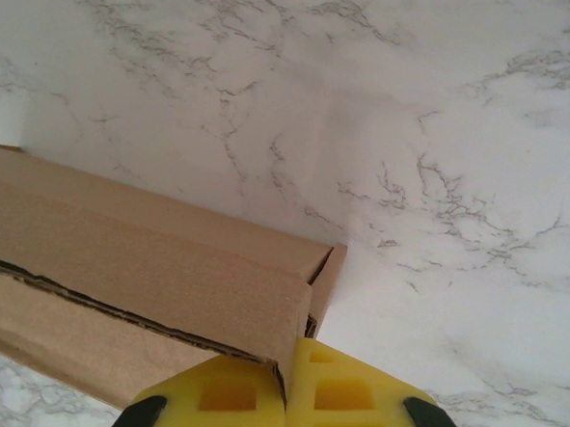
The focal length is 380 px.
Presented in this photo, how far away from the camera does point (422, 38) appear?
24.7cm

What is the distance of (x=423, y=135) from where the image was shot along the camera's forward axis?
25.1cm

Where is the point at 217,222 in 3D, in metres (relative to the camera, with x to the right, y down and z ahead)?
(-0.048, 0.006, 0.272)

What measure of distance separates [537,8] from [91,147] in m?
0.329

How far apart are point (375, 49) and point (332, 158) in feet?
0.256

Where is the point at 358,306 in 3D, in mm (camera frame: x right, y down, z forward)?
(52, 66, 269)

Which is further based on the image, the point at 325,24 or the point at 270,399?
the point at 325,24

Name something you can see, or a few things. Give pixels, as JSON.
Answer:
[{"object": "box wall", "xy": [140, 256]}]

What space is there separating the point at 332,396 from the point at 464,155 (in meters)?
0.219

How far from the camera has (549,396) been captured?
24.8 cm

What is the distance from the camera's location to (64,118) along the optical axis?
0.307m

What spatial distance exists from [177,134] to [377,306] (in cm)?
19.4

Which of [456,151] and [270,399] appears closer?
[270,399]

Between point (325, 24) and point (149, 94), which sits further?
point (149, 94)

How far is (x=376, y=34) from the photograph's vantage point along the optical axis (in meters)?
0.252

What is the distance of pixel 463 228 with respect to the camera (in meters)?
0.251

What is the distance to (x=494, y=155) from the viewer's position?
24.3 centimetres

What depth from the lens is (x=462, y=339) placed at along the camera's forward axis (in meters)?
0.256
